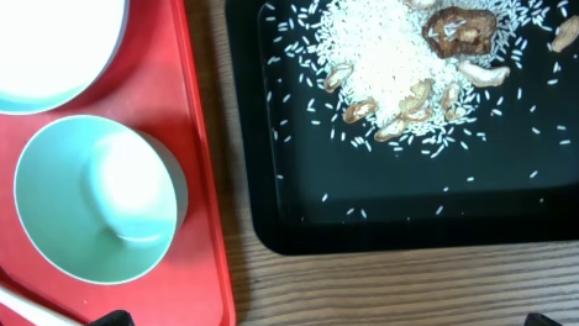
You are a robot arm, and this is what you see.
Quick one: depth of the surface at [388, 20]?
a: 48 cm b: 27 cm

b: 27 cm

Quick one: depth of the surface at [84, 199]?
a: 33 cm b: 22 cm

a: 33 cm

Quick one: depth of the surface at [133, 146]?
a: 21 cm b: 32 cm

b: 32 cm

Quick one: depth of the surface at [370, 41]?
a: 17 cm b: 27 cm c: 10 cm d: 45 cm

b: 27 cm

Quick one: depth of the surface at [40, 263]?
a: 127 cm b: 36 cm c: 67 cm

b: 36 cm

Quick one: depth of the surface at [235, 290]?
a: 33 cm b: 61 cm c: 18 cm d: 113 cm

a: 33 cm

